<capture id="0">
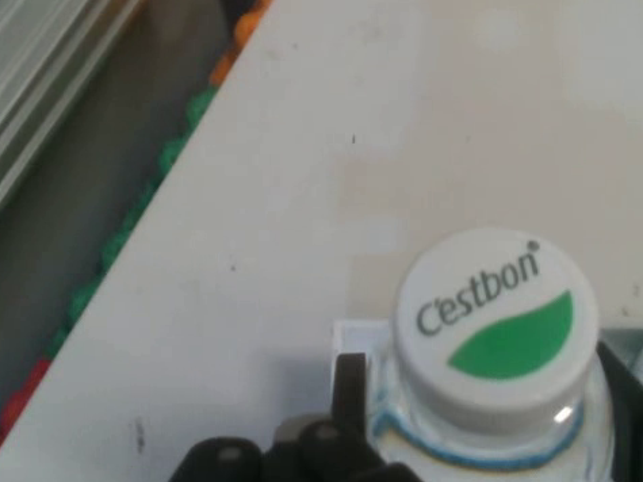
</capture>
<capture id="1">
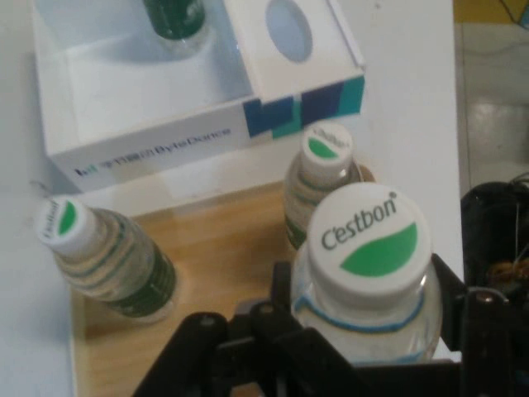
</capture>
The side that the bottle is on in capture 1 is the left.
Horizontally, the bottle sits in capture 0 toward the right.
